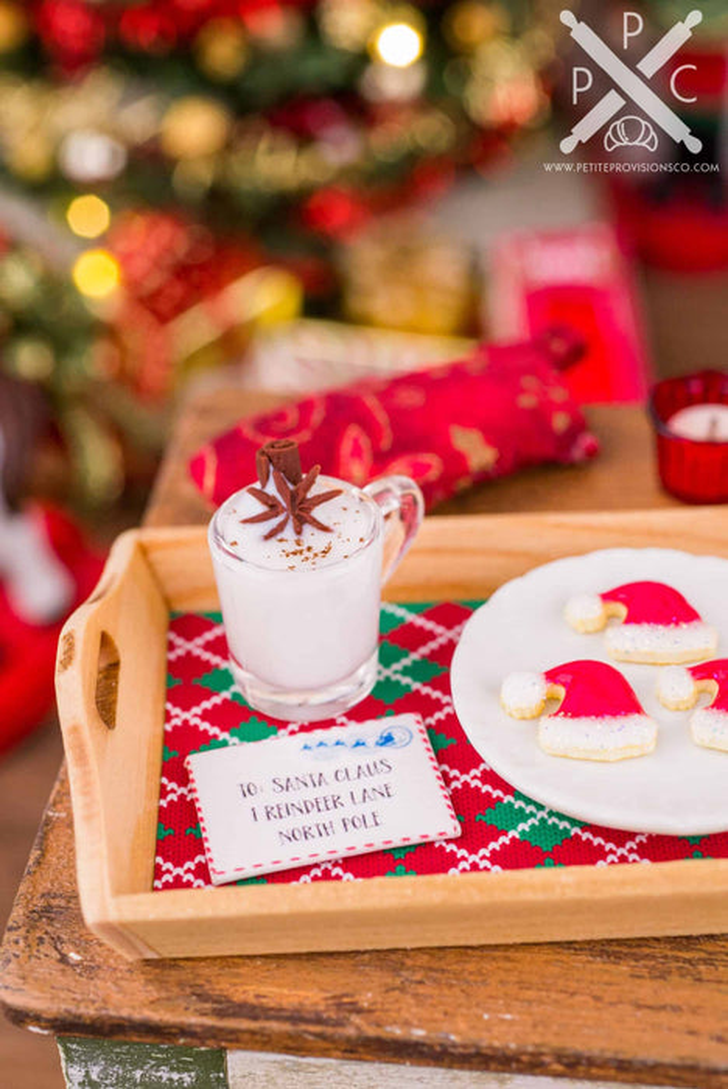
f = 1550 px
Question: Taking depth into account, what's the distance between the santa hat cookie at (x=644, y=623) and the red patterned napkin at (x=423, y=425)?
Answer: 2.7 inches

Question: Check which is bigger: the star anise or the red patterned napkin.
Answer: The red patterned napkin

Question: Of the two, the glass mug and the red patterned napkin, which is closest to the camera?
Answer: The glass mug

